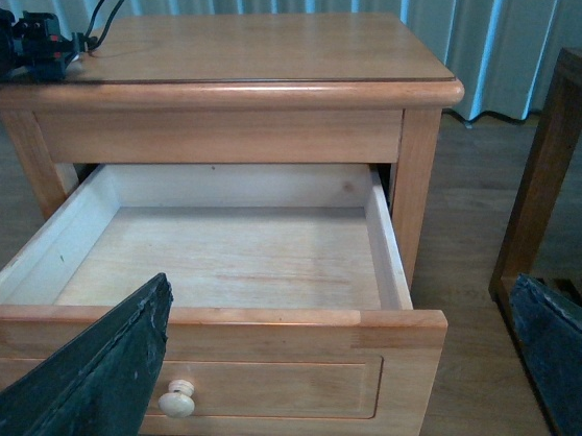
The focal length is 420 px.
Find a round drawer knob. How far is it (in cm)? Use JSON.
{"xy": [176, 404], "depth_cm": 28.9}
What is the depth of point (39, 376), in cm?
6.6
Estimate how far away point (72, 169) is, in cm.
48.0
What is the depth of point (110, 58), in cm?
48.5
